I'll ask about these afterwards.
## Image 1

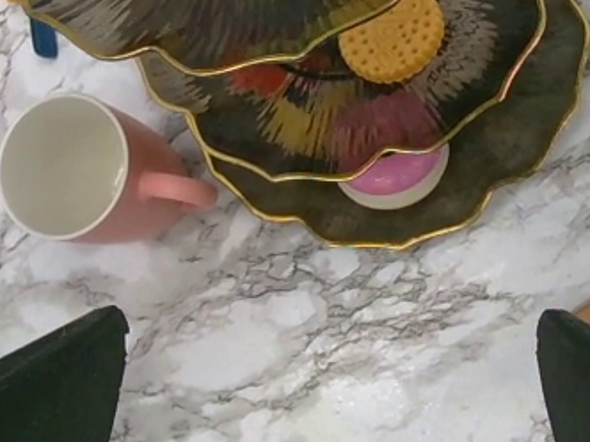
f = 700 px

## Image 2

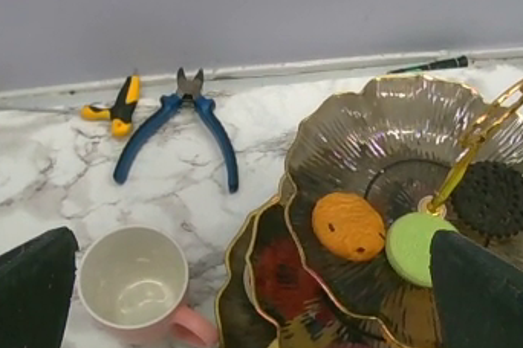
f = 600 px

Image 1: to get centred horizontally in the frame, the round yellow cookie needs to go left.
